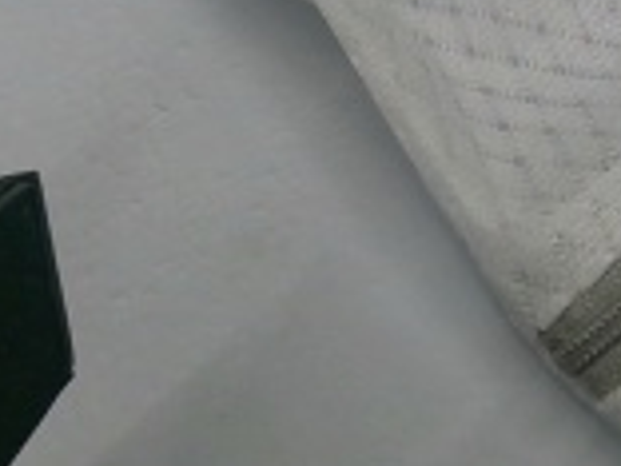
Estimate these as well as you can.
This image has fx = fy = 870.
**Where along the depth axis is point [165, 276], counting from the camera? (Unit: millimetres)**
Point [165, 276] is at a depth of 133 mm.

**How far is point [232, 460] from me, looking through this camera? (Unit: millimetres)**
The distance between the lens and point [232, 460] is 122 mm.

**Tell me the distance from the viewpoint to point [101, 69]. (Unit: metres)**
Point [101, 69] has a depth from the camera of 0.149 m.

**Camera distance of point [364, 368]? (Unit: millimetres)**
The estimated depth of point [364, 368] from the camera is 124 mm.

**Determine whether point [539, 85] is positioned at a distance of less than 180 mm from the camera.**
Yes

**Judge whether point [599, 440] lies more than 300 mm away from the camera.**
No

